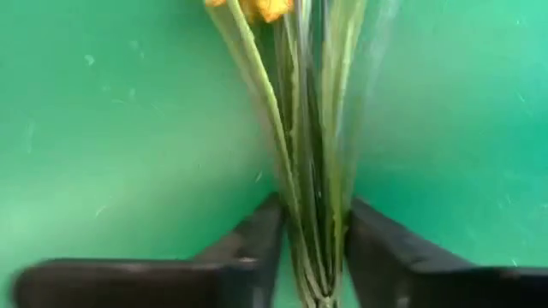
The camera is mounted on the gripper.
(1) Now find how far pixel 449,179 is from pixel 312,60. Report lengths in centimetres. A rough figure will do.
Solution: 7 cm.
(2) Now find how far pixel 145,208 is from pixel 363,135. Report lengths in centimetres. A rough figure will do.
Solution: 9 cm.
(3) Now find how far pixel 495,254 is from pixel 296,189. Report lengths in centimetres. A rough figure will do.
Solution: 8 cm.
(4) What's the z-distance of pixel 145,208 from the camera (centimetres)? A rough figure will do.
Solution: 11 cm.
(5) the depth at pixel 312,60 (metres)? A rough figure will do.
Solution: 0.09 m.
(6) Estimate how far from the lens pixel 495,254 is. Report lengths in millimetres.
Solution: 105 mm.
